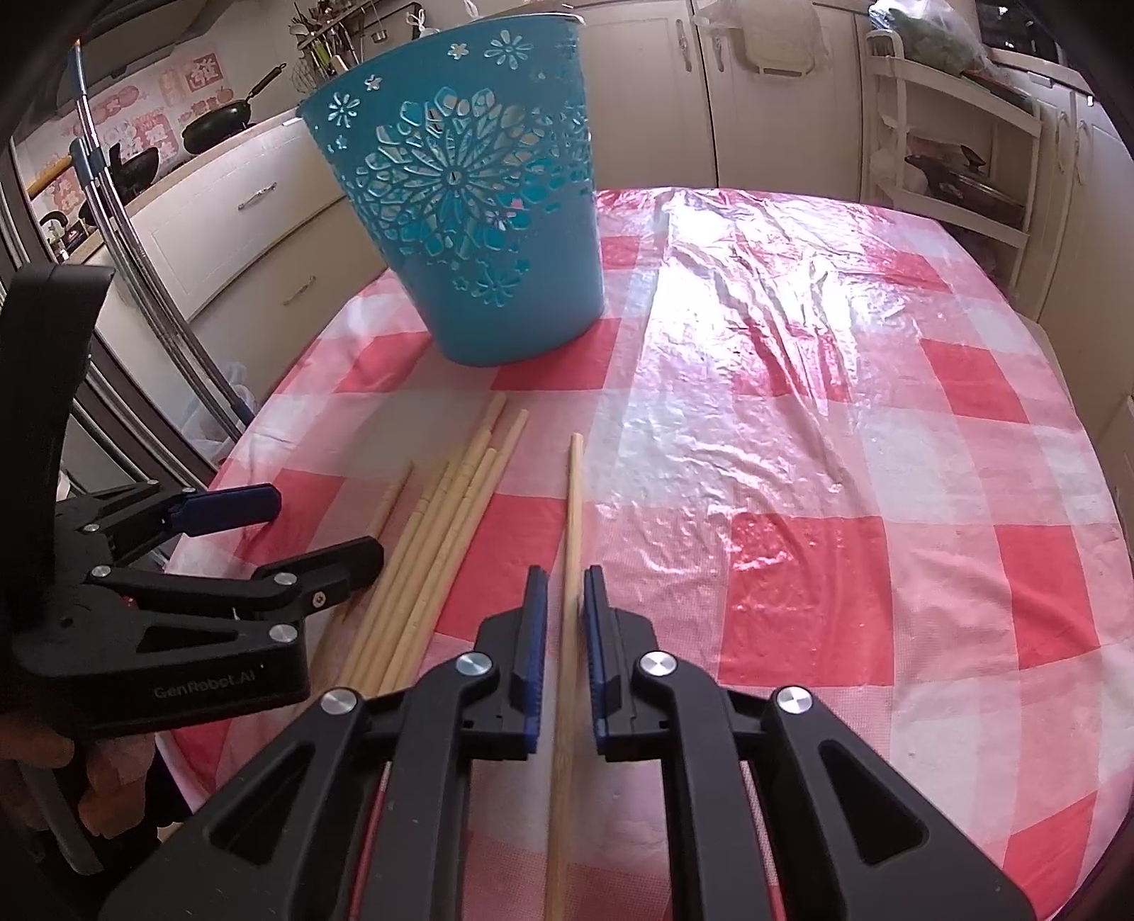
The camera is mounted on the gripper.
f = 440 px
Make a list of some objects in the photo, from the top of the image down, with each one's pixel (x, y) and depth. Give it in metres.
- blue plastic basket: [463, 152], 0.121 m
- clear plastic bag: [199, 427], 0.626 m

